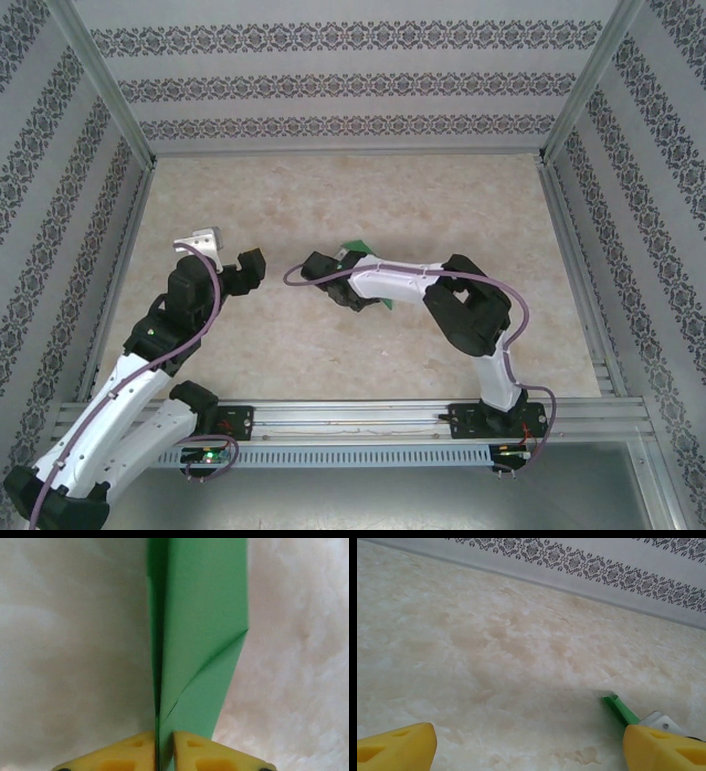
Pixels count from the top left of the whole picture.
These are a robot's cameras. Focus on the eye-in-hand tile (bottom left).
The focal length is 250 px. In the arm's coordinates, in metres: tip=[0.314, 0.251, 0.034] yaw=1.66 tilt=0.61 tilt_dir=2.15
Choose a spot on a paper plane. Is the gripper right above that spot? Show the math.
Paper plane: pixel (205, 603)
Spot straight below the gripper: (166, 742)
Offset right in the picture ~ 0.040 m
Offset up in the picture ~ 0.053 m
Picture right, in the arm's axes = (cos(yaw), sin(yaw)) = (cos(1.66), sin(1.66)) = (-0.089, 0.996)
Picture up, in the arm's axes = (-sin(yaw), cos(yaw)) = (-0.996, -0.089)
Move = offset right * picture right + offset up * picture up = 0.040 * (-0.089, 0.996) + 0.053 * (-0.996, -0.089) = (-0.056, 0.035) m
New position = tip + move = (0.314, 0.251) + (-0.056, 0.035) = (0.258, 0.286) m
Length of the move = sqrt((-0.056)**2 + 0.035**2) = 0.066 m
Lined up (within 0.02 m)? 0.066 >= 0.02, so no
